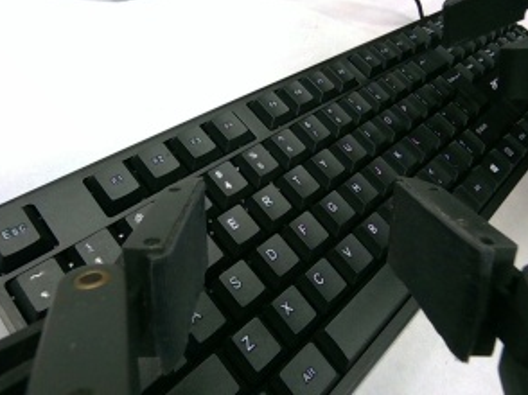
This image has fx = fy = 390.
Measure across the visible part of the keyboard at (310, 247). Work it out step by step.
True size ≈ 13.3 cm
Edge pixels: (244, 97), (365, 372)
Size in pixels = √((365 − 244)² + (372 − 97)²) = 300 px
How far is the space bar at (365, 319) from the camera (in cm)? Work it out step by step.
True size ≈ 1.6 cm
Edge pixels: (348, 303), (378, 331)
Size in pixels = √((378 − 348)² + (331 − 303)²) = 41 px
Depth = focal length × true size / size in pixels = 390 × 1.6 / 41 = 15.2 cm
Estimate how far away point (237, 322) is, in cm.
13.8
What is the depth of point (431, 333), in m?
0.176
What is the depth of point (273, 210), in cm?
16.3
